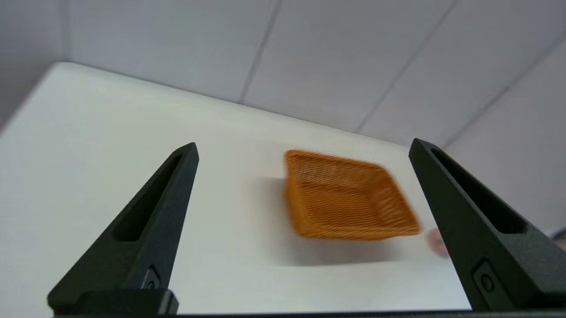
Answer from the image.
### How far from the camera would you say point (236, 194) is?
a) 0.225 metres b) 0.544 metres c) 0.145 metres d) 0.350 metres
b

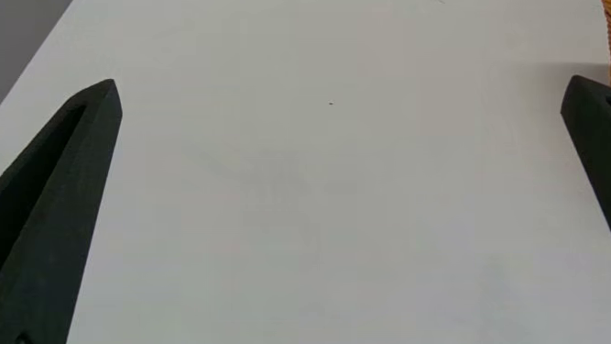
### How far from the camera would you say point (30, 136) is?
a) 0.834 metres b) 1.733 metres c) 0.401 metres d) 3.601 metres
c

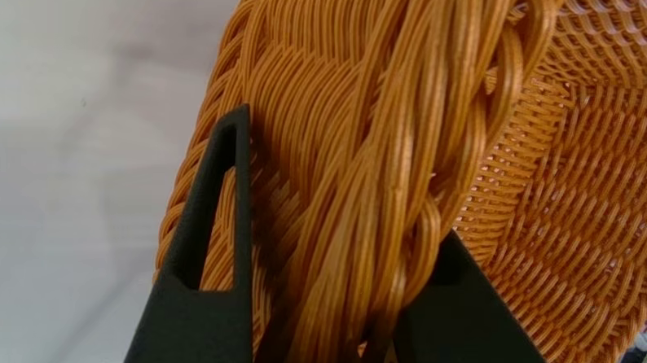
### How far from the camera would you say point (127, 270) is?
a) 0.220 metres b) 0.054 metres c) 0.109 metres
a

